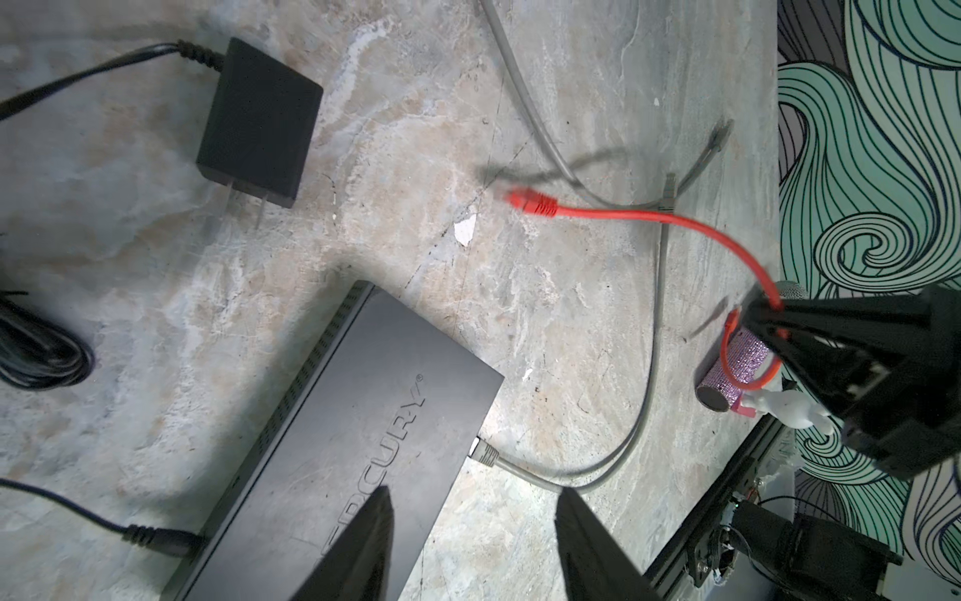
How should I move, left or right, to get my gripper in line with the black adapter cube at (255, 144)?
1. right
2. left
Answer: 2
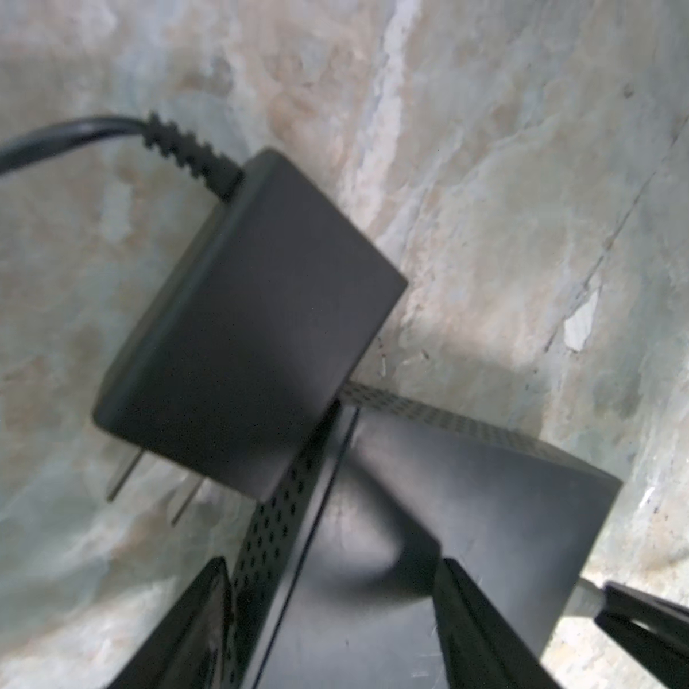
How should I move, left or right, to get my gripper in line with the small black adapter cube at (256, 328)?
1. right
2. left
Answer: 2
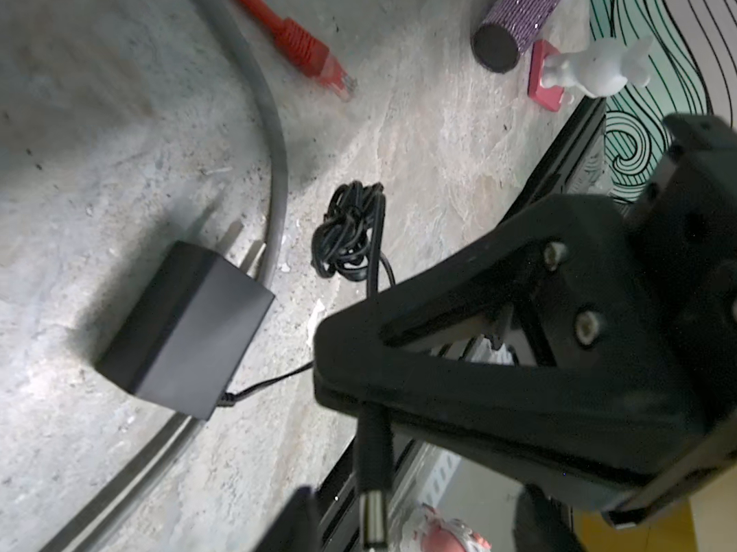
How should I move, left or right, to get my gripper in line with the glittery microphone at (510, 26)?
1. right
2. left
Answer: 1
